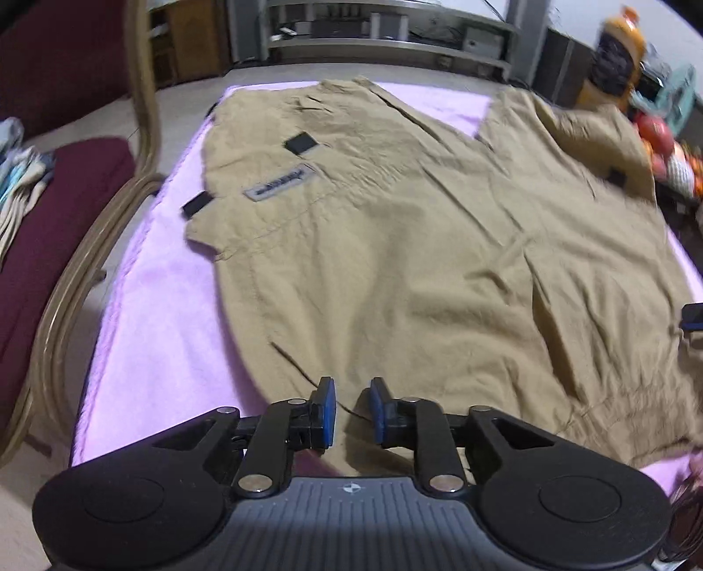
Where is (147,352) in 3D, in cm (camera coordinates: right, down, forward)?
(-12.8, 2.7, 17.4)

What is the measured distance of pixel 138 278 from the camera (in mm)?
206

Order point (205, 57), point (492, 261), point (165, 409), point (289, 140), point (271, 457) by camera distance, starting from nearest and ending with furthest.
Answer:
point (271, 457) < point (165, 409) < point (492, 261) < point (289, 140) < point (205, 57)

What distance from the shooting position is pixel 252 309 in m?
0.18

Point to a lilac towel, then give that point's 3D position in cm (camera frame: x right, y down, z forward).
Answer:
(167, 334), at (-11.7, 1.6, 18.3)

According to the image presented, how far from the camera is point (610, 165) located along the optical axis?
1.007 ft

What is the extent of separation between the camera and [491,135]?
1.096 feet

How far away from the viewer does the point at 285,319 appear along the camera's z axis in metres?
0.18

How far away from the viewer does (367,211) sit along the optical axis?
0.756ft

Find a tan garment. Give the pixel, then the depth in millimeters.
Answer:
(395, 245), 207 millimeters

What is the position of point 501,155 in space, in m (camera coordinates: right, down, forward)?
(0.159, -0.165, 0.297)

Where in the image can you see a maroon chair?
(48, 211)

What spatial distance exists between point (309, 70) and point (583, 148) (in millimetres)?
1837

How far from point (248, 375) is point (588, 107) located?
23.87 inches

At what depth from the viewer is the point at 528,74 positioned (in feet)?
5.42

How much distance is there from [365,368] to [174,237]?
186 millimetres

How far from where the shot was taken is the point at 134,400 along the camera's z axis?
0.16 metres

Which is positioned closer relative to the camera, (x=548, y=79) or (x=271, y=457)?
(x=271, y=457)

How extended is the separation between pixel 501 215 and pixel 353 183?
0.400 feet

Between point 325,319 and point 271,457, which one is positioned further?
point 325,319
